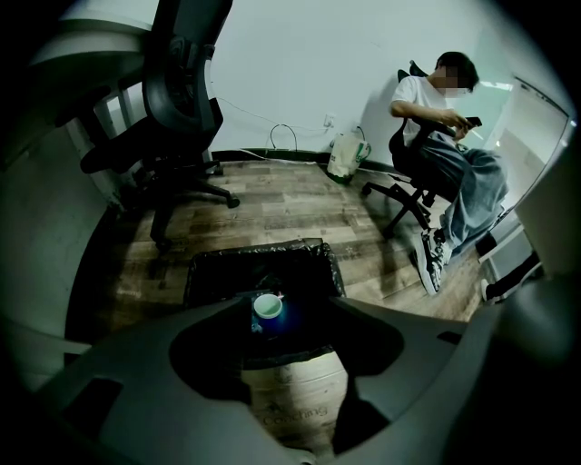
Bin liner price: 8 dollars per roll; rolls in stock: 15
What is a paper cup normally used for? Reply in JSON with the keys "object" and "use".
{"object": "paper cup", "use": "holding drinks"}

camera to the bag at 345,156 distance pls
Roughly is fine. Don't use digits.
eighty-five centimetres

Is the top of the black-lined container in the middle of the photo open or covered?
The top of the black-lined container is open.

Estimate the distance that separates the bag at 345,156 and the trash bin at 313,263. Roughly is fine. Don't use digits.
eighty-eight centimetres

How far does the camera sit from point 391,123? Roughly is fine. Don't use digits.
eighty-seven centimetres

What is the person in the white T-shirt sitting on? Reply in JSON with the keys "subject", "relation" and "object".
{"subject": "person", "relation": "on", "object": "office chair"}

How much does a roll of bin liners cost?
A roll of bin liners costs 8 dollars.

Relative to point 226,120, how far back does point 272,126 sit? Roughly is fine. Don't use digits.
twelve centimetres

